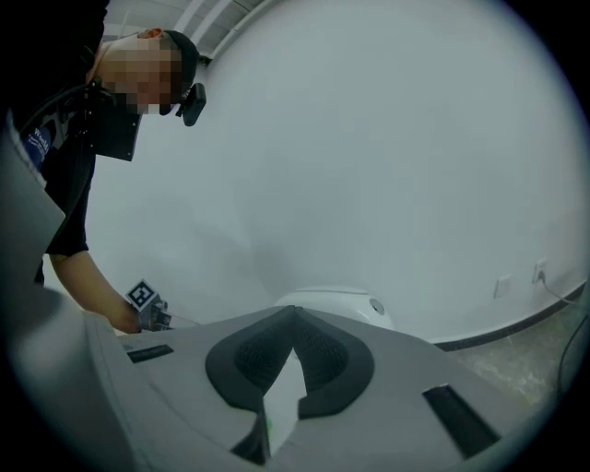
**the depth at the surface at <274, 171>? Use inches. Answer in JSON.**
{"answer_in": 34.7}

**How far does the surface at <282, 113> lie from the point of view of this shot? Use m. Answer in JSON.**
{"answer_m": 0.779}

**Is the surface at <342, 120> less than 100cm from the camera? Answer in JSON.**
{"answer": true}

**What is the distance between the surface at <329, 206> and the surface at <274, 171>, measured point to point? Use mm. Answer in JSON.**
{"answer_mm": 440}

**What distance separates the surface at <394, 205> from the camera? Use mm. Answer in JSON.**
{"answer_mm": 582}

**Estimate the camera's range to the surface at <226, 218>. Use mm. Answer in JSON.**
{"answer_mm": 984}

